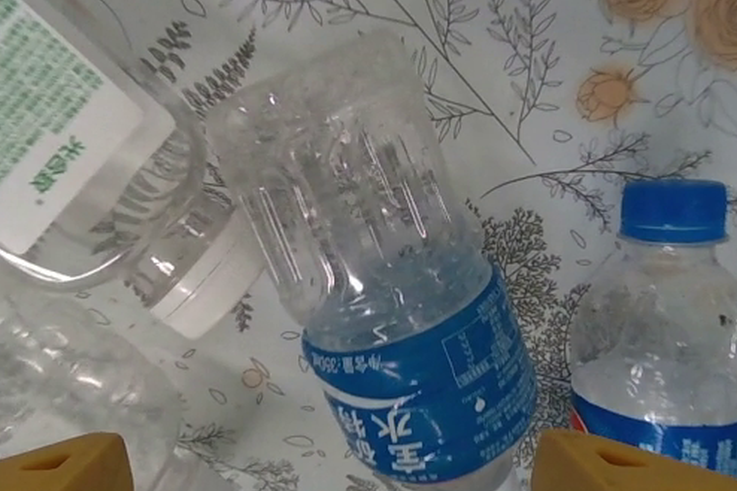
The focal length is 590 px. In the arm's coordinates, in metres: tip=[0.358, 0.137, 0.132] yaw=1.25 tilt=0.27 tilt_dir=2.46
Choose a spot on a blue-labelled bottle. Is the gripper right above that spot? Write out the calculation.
Blue-labelled bottle: at (402, 339)
Spot straight below the gripper: (305, 315)
Offset right in the picture ≈ 0.024 m
Offset up in the picture ≈ -0.004 m
Picture right, in the arm's axes = (cos(yaw), sin(yaw)) = (cos(1.25), sin(1.25)) = (0.315, 0.949)
Picture up, in the arm's axes = (-sin(yaw), cos(yaw)) = (-0.949, 0.315)
Move = offset right · picture right + offset up · picture up = 0.024 · (0.315, 0.949) + (-0.004) · (-0.949, 0.315) = (0.011, 0.022) m
Goal = tip + move = (0.358, 0.137) + (0.011, 0.022) = (0.369, 0.159) m
Length of the move = √(0.011² + 0.022²) = 0.025 m
Lined up (within 0.02 m)? 0.025 ≥ 0.02, so no
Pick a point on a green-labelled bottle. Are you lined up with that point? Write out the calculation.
Green-labelled bottle: at (0, 85)
Spot straight below the gripper: (305, 315)
Offset right in the picture ≈ -0.076 m
Offset up in the picture ≈ 0.062 m
Picture right, in the arm's axes = (cos(yaw), sin(yaw)) = (cos(1.25), sin(1.25)) = (0.315, 0.949)
Picture up, in the arm's axes = (-sin(yaw), cos(yaw)) = (-0.949, 0.315)
Move = offset right · picture right + offset up · picture up = -0.076 · (0.315, 0.949) + 0.062 · (-0.949, 0.315) = (-0.083, -0.053) m
Goal = tip + move = (0.358, 0.137) + (-0.083, -0.053) = (0.275, 0.084) m
Length of the move = √((-0.083)² + (-0.053)²) = 0.098 m
Lined up (within 0.02 m)? 0.098 ≥ 0.02, so no
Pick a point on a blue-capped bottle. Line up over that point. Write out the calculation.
Blue-capped bottle: at (670, 354)
Spot straight below the gripper: (305, 315)
Offset right in the picture ≈ 0.112 m
Offset up in the picture ≈ -0.017 m
Picture right, in the arm's axes = (cos(yaw), sin(yaw)) = (cos(1.25), sin(1.25)) = (0.315, 0.949)
Picture up, in the arm's axes = (-sin(yaw), cos(yaw)) = (-0.949, 0.315)
Move = offset right · picture right + offset up · picture up = 0.112 · (0.315, 0.949) + (-0.017) · (-0.949, 0.315) = (0.051, 0.101) m
Goal = tip + move = (0.358, 0.137) + (0.051, 0.101) = (0.409, 0.238) m
Length of the move = √(0.051² + 0.101²) = 0.113 m
Lined up to begin with (within 0.02 m)? 0.113 ≥ 0.02, so no
